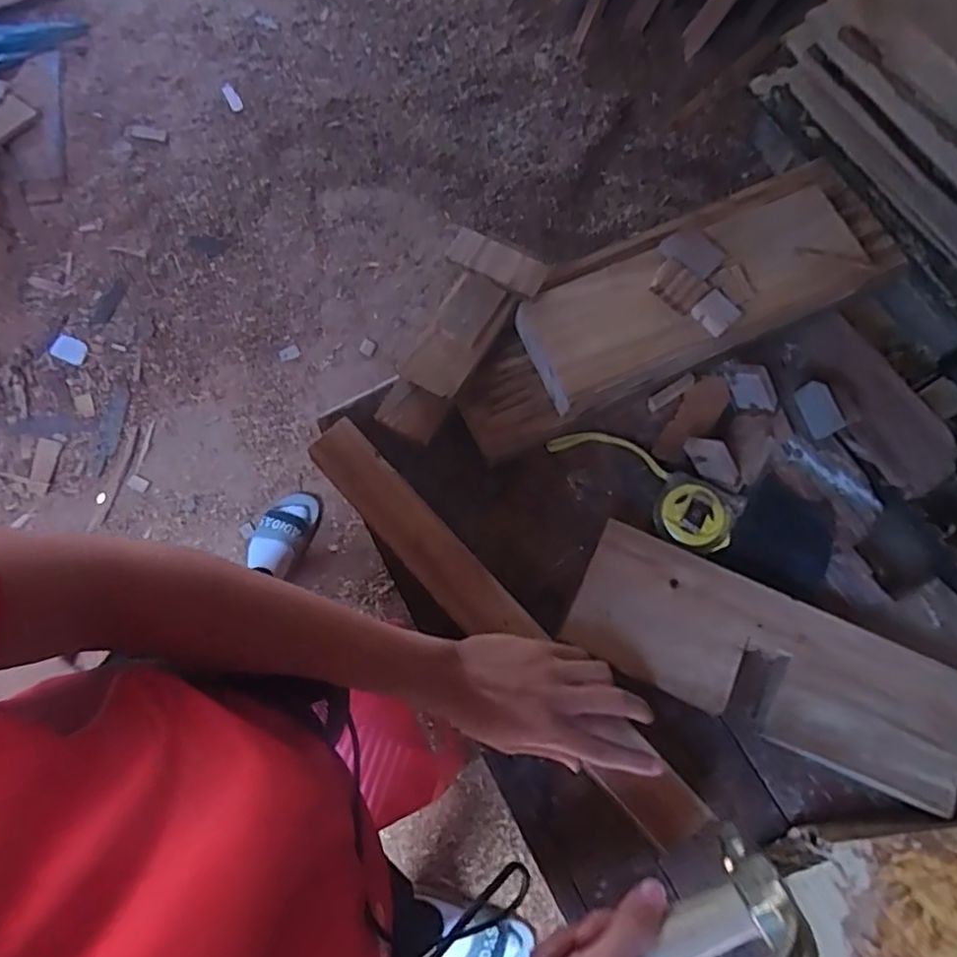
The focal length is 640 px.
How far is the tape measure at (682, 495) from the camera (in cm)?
59.0
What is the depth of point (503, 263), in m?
0.548
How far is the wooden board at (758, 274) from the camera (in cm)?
57.8
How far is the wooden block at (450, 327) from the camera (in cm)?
55.4
